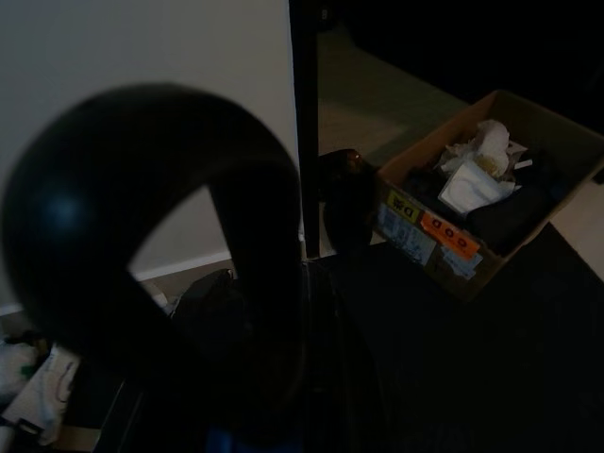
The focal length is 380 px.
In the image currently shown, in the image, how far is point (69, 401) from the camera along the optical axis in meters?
0.674

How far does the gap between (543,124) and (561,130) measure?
0.039 meters

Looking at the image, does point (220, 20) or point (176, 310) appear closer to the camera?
point (176, 310)

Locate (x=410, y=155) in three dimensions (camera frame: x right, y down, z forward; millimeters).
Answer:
(228, -135, 798)

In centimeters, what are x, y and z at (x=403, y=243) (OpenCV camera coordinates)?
(21.5, 4.8, 80.0)

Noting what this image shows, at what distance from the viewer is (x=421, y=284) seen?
30.74 inches

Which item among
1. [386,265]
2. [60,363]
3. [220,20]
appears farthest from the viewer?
[386,265]

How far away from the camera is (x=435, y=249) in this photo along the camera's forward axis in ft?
2.376

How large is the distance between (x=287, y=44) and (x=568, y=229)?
2.535ft

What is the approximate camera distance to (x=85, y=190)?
0.042 meters

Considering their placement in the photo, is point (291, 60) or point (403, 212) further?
point (403, 212)

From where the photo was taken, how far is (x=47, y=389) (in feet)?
2.132

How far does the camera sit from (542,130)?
0.858 meters

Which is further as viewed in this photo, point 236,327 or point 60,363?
point 60,363

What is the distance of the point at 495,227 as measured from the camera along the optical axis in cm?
67.5

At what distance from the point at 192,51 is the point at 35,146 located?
0.464 meters

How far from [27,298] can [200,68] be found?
48.3 centimetres

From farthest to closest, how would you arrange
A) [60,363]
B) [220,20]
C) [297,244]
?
[60,363]
[220,20]
[297,244]

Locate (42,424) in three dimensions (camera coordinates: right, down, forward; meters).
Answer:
(-0.433, 0.344, 0.640)

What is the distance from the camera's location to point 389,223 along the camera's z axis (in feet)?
2.634

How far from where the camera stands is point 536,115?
0.853 metres

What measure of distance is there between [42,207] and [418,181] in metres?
0.788

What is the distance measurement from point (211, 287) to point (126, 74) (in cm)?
45.6
